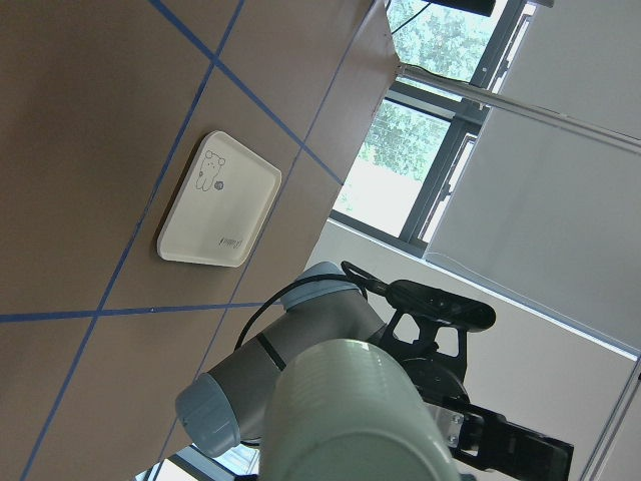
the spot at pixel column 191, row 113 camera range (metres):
0.657
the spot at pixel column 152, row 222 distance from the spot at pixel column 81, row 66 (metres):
0.257
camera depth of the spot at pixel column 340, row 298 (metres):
0.483
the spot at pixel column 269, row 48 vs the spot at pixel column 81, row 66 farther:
spot at pixel column 269, row 48
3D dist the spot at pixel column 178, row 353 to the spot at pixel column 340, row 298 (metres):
0.564
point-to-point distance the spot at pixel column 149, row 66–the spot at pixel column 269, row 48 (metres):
0.259
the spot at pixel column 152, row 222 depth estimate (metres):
0.684
